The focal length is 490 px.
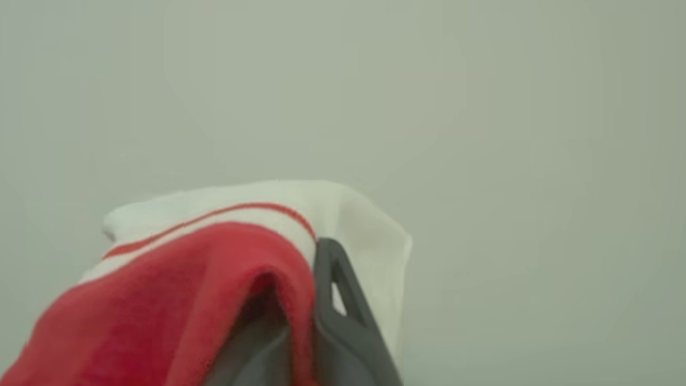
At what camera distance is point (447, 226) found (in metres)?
0.580

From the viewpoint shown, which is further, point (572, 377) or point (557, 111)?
point (572, 377)

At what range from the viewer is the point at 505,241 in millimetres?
591

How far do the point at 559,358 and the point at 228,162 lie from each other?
48.6 cm

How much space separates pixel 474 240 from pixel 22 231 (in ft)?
1.755

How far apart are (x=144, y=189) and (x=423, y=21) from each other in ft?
1.133

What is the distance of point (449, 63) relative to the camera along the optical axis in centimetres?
53.1

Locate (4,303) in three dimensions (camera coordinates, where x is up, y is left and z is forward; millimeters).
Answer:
(-137, 426, 552)

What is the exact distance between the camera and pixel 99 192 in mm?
530

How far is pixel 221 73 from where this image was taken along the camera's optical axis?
0.511m

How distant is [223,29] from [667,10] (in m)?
0.444

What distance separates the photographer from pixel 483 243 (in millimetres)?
590

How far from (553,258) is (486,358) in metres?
0.152

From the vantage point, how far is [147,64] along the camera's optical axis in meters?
0.501

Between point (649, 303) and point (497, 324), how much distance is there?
0.605 feet

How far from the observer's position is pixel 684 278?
0.626 m

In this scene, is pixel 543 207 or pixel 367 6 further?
pixel 543 207

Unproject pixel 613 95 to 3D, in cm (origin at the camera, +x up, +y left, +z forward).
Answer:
(10.0, -28.1, 55.5)

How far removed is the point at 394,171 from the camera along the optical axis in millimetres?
557

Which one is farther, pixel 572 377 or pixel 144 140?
pixel 572 377

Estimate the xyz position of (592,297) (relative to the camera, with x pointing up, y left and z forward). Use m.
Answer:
(-0.128, -0.301, 0.621)
